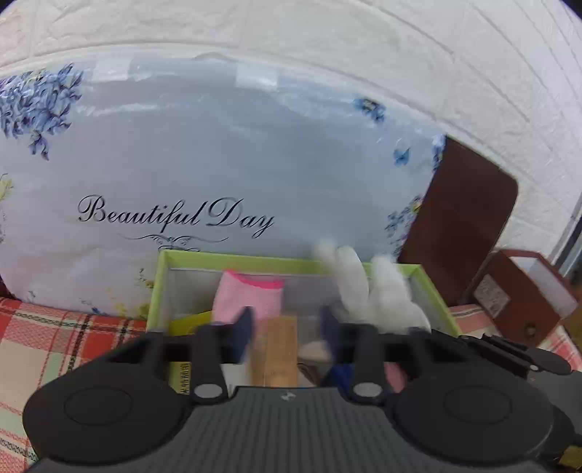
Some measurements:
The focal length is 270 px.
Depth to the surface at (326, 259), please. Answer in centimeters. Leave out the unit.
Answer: 25.4
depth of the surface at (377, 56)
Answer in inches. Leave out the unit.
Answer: 7.1
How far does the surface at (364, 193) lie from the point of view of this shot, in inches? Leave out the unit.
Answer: 9.2
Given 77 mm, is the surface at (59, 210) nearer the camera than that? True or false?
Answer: false
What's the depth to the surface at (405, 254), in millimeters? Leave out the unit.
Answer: 295
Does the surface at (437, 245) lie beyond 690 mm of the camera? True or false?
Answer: false
